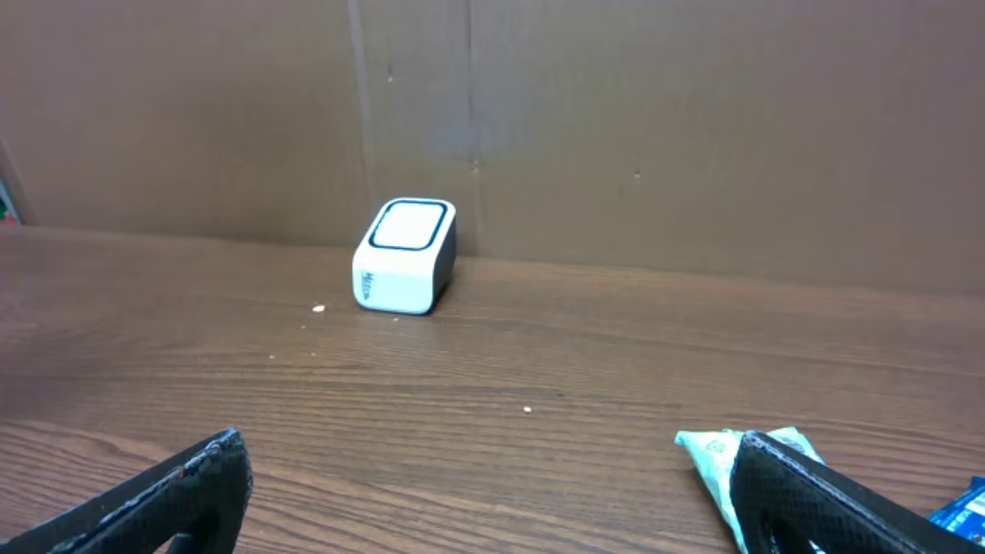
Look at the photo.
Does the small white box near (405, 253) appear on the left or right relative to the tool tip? Left.
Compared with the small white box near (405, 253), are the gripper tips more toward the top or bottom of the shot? Bottom.
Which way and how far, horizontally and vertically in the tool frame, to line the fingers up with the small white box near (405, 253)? Left by 8.8 cm, down by 12.2 cm.
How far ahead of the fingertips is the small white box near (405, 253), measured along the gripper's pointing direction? 40.5 cm.
